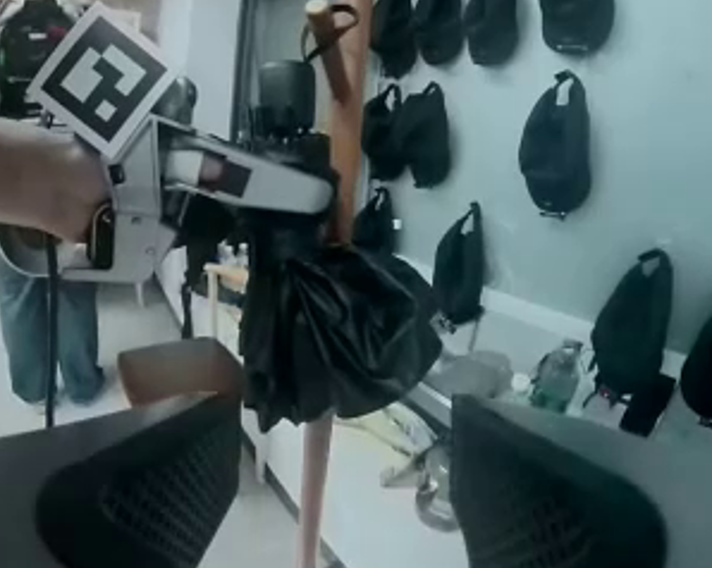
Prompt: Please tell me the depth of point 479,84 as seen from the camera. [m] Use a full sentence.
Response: In camera coordinates, point 479,84 has a depth of 0.741m.

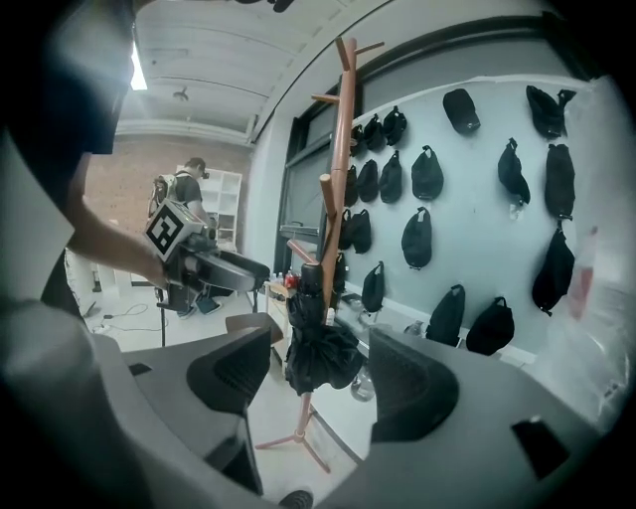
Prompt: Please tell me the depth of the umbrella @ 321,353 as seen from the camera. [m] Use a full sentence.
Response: In camera coordinates, the umbrella @ 321,353 has a depth of 0.253m.

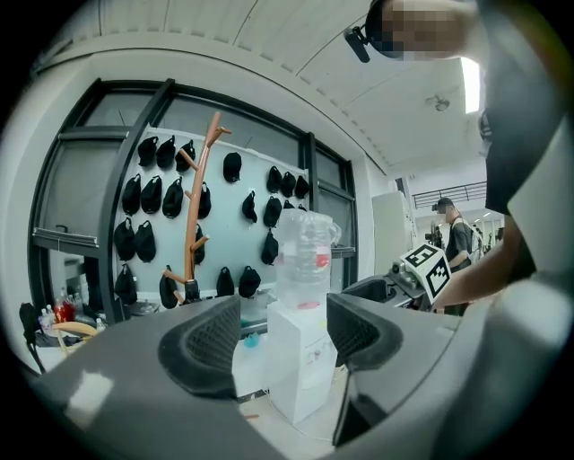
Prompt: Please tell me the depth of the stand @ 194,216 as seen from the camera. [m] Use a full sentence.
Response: In camera coordinates, the stand @ 194,216 has a depth of 0.400m.

